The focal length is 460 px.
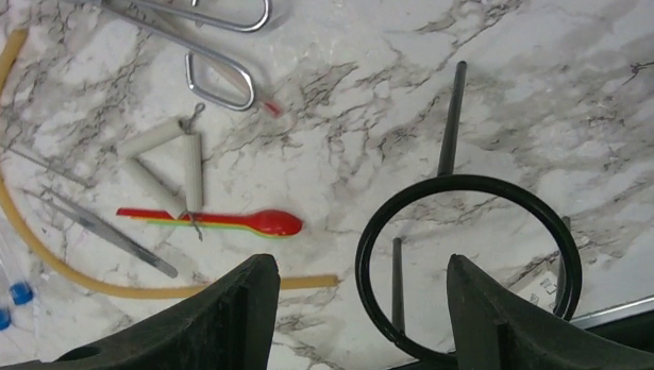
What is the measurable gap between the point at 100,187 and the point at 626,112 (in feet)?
1.170

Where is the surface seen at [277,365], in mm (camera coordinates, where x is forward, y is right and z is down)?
(371, -40, 146)

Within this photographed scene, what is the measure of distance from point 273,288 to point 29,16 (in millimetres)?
294

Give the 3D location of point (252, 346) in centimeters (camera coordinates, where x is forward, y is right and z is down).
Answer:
(11.8, -1.9, 4.1)

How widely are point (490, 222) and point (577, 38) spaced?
0.115 m

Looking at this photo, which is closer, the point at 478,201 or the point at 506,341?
the point at 506,341

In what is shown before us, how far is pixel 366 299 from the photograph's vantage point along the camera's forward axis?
6.98 inches

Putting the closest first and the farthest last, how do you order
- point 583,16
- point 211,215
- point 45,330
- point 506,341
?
point 506,341 < point 583,16 < point 211,215 < point 45,330

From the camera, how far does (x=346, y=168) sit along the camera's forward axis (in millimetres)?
298

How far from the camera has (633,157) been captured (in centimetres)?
24.3

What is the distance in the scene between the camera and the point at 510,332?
79mm

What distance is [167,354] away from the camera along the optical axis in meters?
0.075

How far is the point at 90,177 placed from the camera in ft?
1.184

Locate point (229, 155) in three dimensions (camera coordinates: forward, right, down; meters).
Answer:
(0.320, -0.065, -0.019)

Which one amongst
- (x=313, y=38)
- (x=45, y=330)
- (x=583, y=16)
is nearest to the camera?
(x=583, y=16)

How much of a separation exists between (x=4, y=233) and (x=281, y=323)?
0.245m

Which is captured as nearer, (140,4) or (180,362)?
(180,362)

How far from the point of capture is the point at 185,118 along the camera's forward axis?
32.0 cm

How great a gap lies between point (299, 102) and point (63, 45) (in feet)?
0.549

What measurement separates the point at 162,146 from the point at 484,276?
0.271 m

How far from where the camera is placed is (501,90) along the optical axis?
254 millimetres

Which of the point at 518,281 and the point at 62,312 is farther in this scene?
the point at 62,312

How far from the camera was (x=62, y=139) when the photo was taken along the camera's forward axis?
35.7 centimetres
